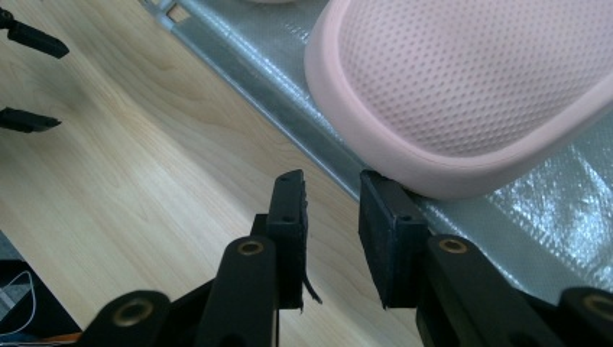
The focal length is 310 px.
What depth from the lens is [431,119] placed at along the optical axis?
9.8cm

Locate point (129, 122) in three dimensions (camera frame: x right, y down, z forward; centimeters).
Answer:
(-18.9, -5.6, 33.6)

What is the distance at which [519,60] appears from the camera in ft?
0.314

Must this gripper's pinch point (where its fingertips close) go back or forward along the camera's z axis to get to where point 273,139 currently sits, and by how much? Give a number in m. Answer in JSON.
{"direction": "forward", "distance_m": 0.203}

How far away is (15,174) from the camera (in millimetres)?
346

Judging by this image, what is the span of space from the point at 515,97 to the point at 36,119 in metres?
0.353

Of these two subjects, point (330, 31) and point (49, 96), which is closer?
point (330, 31)

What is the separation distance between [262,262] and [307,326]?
25.9 cm

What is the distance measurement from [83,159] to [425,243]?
1.242 feet

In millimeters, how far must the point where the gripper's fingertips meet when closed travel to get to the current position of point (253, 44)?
67

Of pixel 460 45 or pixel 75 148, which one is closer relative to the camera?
pixel 460 45

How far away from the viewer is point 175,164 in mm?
325

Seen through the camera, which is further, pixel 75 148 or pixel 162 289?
pixel 75 148

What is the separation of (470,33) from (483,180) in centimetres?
4.7

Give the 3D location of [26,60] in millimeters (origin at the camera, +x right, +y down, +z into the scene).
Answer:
(-321, -132, 359)

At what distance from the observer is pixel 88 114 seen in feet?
1.124

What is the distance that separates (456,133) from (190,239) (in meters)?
0.282

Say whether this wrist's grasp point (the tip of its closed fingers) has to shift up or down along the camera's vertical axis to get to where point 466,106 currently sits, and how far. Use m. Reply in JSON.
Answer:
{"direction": "up", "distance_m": 0.029}

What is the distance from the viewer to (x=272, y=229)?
7.6 centimetres

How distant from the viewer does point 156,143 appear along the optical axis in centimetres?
32.9

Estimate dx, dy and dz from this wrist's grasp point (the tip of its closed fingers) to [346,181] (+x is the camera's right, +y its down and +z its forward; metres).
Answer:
(0.030, -0.002, 0.187)

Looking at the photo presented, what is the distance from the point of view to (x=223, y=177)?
12.49 inches

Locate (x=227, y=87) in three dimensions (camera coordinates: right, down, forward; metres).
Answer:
(-0.081, -0.091, 0.326)

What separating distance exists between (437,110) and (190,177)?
276mm

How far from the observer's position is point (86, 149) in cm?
33.9

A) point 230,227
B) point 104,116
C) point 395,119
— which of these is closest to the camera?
point 395,119

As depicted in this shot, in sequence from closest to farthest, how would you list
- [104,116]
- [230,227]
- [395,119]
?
[395,119] < [230,227] < [104,116]
